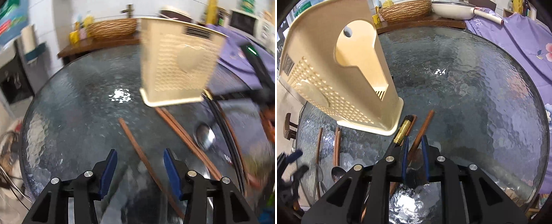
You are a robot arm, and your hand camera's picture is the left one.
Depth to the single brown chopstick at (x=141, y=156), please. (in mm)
About 157 millimeters.
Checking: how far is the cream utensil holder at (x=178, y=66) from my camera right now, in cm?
About 15.9 centimeters.
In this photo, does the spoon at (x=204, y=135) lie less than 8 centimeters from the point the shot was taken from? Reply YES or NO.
NO.
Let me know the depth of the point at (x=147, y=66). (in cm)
About 17.4 centimeters.
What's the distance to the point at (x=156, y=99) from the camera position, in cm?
About 20.4 centimeters.
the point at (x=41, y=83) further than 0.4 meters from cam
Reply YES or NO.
YES.
